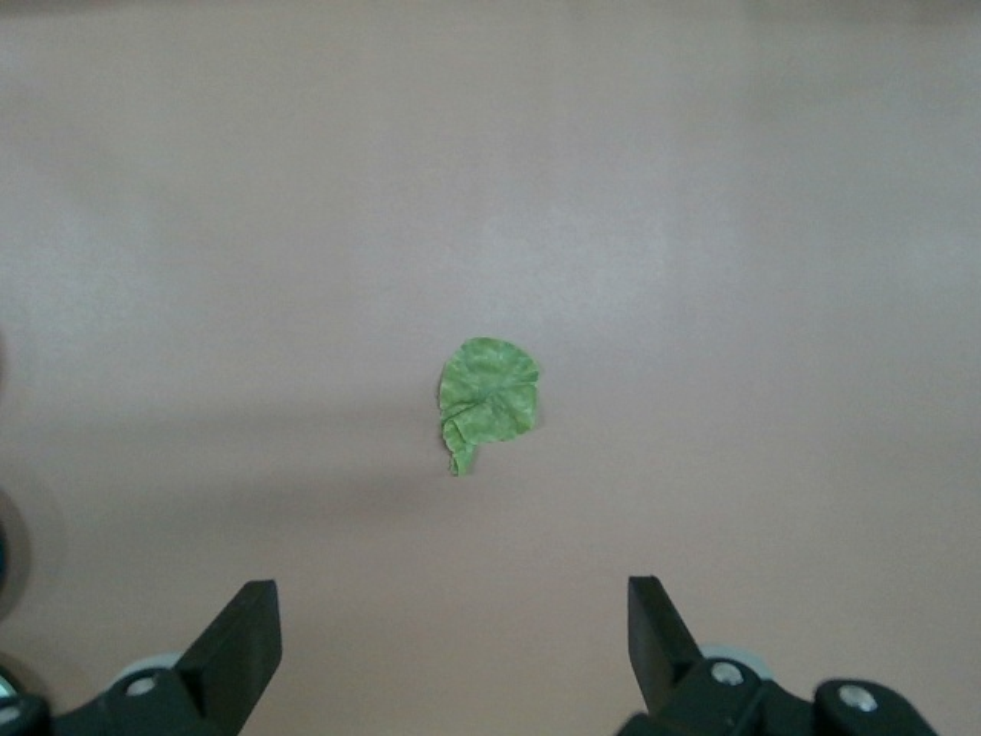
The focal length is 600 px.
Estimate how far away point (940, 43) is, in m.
0.624
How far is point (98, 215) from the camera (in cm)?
60.2
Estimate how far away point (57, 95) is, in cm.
59.4
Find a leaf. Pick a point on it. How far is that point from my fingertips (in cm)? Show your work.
Where the fingertips would meet: at (455, 586), depth ≈ 16.4 cm
Leaf: at (488, 387), depth ≈ 62.4 cm
Forward = object depth - fingertip depth = 62.4 - 16.4 = 46.0 cm
Right of the fingertips ≈ 0.5 cm
Down from the fingertips ≈ -4.2 cm
Total distance = √(forward² + right² + down²) = √(46.0² + 0.5² + (-4.2)²) = 46.2 cm
